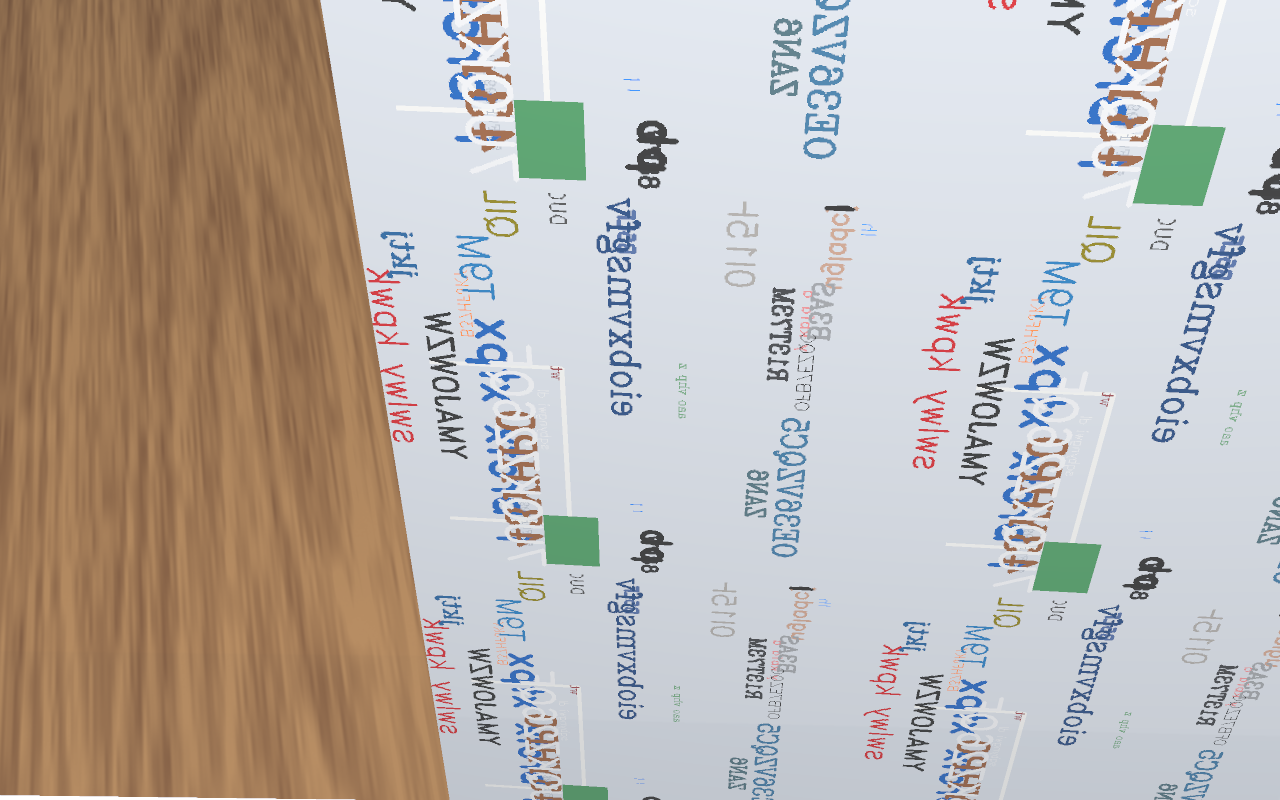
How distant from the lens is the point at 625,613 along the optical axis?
1.011 ft

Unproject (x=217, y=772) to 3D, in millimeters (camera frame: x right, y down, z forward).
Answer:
(-113, 100, 442)

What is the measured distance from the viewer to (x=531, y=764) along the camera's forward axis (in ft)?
1.138

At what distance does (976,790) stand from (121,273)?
1.236 ft

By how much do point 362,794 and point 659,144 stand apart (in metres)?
0.260

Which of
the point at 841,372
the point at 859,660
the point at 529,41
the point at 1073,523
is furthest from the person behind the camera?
the point at 859,660

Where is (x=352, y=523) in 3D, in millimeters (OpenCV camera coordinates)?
(-88, 38, 505)

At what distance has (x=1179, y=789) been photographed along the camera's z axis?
1.101 ft

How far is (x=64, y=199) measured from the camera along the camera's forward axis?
2.031 feet

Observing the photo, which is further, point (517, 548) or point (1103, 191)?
point (517, 548)

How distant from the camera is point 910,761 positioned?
336 millimetres

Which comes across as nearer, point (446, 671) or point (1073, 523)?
point (1073, 523)

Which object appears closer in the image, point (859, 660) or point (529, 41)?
point (529, 41)

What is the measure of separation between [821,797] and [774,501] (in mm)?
94

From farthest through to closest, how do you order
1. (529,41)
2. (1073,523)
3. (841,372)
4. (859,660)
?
(859,660) > (1073,523) > (841,372) > (529,41)

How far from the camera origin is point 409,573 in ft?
1.609

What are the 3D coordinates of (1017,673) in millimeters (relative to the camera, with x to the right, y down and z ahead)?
(71, 52, 312)

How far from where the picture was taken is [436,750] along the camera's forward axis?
1.466 ft

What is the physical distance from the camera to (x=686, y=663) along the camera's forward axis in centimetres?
31.8

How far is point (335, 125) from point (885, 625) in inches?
16.24

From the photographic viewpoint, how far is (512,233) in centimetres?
24.5

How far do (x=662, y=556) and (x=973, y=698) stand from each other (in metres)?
0.071

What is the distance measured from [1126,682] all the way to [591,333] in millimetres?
130
